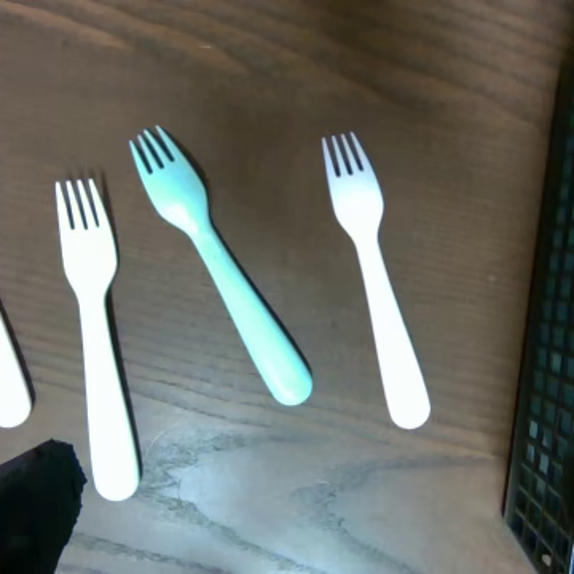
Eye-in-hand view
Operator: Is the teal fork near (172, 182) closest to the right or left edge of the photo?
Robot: Left.
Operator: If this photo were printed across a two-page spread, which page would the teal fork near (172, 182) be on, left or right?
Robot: Left.
